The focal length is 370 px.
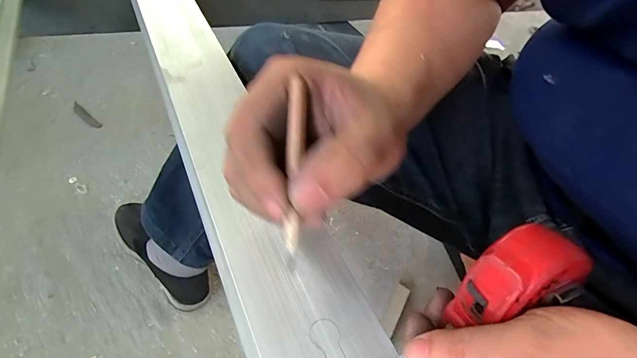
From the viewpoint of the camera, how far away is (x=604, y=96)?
22.3cm

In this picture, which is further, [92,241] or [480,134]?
[92,241]

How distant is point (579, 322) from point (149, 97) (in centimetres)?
114.6

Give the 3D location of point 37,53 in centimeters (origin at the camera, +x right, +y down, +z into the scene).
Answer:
(-85.2, -38.2, 104.5)

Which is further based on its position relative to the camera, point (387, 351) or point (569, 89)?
point (569, 89)

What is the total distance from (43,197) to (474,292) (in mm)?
860

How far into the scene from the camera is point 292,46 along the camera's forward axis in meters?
0.378

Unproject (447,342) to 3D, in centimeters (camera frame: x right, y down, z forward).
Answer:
(6.2, 7.8, 18.3)

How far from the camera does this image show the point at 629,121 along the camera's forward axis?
210 mm

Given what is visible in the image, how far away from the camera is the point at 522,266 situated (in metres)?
0.180

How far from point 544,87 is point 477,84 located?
100 mm

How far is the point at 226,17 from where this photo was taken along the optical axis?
2.250ft

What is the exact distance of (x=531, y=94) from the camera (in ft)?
0.948

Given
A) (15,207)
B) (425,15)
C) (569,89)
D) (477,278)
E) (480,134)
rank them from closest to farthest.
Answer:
(477,278) < (569,89) < (425,15) < (480,134) < (15,207)

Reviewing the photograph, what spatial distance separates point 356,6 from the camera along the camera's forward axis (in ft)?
2.646

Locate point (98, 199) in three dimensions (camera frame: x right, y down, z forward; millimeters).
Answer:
(-484, 44, 772)

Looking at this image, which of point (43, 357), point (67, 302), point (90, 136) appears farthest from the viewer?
point (90, 136)

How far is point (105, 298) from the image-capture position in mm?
639

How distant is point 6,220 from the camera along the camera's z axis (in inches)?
26.50

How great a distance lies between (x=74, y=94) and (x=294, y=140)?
112.4 cm

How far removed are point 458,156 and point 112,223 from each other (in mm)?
687

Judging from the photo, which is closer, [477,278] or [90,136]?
[477,278]

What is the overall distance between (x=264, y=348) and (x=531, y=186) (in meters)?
0.239
